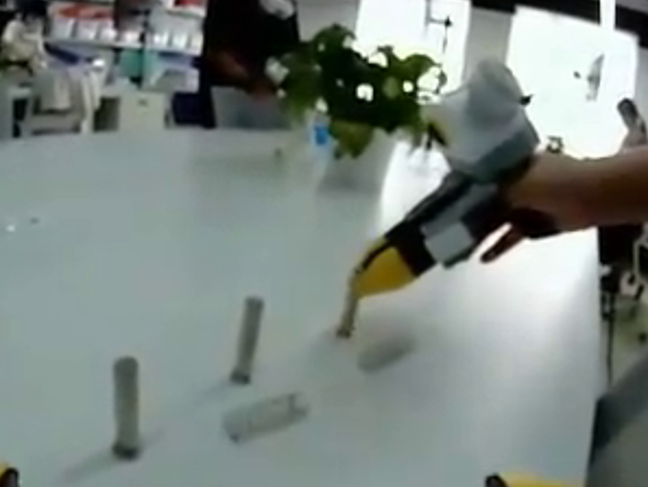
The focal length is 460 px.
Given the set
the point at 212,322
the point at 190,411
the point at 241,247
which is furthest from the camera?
the point at 241,247

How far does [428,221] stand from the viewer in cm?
36.3

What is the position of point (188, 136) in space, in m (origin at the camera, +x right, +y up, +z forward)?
(-0.388, 0.315, 1.282)

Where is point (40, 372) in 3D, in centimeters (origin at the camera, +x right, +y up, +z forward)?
(-17.9, -8.2, 24.7)

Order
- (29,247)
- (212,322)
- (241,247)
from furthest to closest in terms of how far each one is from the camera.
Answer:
(241,247)
(29,247)
(212,322)

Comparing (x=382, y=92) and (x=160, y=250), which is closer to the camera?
(x=160, y=250)

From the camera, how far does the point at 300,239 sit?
1.905ft

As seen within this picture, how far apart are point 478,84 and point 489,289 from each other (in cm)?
31.1

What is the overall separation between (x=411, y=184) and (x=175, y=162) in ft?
1.835

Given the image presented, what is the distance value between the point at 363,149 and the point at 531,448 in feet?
2.300

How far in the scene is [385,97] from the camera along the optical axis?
34.45 inches

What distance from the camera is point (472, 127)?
0.308 meters

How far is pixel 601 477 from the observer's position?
11.68 inches

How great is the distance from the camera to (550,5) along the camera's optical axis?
4.265m

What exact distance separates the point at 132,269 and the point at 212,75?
1261 millimetres

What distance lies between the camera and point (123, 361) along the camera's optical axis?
193 millimetres

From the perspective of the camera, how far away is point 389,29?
534.3cm

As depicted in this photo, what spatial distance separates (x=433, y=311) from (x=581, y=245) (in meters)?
0.653

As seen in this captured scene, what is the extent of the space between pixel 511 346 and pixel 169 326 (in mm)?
313

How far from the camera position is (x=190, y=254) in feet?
1.558

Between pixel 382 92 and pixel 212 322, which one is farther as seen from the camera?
pixel 382 92

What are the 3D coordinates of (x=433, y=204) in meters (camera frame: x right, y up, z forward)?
(0.088, 0.032, 0.365)

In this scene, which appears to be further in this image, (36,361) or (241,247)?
(241,247)
